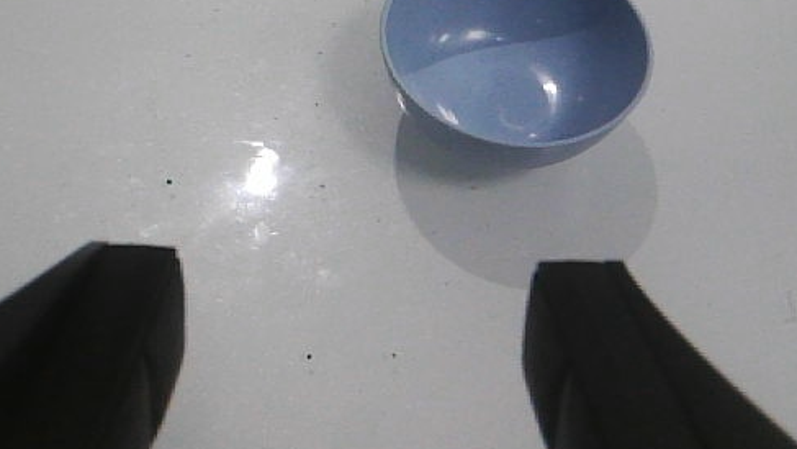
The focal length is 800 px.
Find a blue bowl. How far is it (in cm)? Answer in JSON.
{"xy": [514, 48], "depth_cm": 45.7}
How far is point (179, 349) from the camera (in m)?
0.113
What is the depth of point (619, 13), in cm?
41.7
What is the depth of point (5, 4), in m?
0.475
